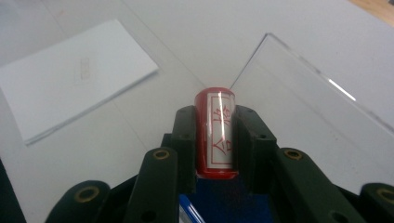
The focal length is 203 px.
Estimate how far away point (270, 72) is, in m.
0.247
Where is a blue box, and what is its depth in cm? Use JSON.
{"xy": [223, 199], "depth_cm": 16.4}
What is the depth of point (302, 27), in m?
0.290
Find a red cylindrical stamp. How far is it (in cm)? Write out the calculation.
Pixel: (214, 139)
Edges: (215, 87), (217, 178)
Apparent span = √((217 − 215)² + (178 − 87)²) = 91 px
Actual span ≈ 4.4 cm
Depth = focal length × actual span / apparent span = 203 × 4.4 / 91 = 9.8 cm
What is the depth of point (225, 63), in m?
0.249
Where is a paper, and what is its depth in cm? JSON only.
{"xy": [70, 93], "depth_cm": 21.3}
